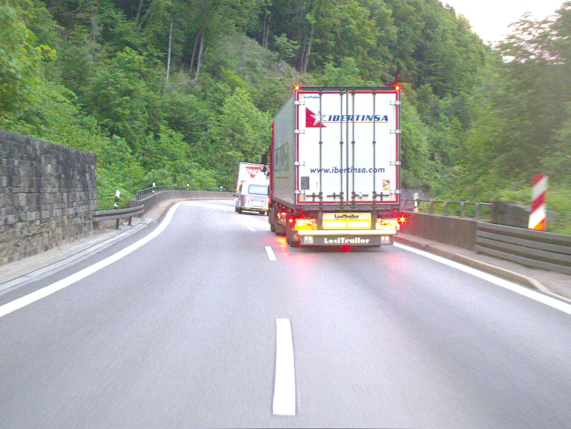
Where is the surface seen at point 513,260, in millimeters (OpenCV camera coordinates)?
(4549, 917, 24377)

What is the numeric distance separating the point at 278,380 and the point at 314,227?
60.2ft

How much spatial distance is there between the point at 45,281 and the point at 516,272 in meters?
8.09

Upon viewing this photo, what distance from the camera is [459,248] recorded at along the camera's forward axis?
2919 cm

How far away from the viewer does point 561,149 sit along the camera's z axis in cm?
4425

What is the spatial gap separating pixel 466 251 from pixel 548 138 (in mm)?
19090

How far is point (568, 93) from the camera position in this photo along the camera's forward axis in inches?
1668

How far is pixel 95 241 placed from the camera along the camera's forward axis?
33.4 meters

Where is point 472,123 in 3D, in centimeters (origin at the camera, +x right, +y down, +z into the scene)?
(883, -425, 5763)

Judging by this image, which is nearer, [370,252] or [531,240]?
[531,240]

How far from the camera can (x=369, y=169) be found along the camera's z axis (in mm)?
28249

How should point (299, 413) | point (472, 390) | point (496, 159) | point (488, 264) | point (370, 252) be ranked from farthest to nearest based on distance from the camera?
1. point (496, 159)
2. point (370, 252)
3. point (488, 264)
4. point (472, 390)
5. point (299, 413)

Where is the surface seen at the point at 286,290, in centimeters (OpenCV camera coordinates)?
(1, 117, 1901)

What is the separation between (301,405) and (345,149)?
19.6 metres

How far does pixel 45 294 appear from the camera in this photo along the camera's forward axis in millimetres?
18246

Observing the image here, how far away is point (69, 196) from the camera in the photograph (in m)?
30.2

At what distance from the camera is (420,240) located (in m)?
34.1

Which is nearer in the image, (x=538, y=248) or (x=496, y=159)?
(x=538, y=248)

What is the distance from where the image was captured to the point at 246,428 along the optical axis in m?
8.02

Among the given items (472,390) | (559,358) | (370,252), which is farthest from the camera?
(370,252)

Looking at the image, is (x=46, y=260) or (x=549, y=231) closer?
(x=549, y=231)

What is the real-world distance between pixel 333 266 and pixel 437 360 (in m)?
13.6

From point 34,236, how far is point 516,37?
23.4 m
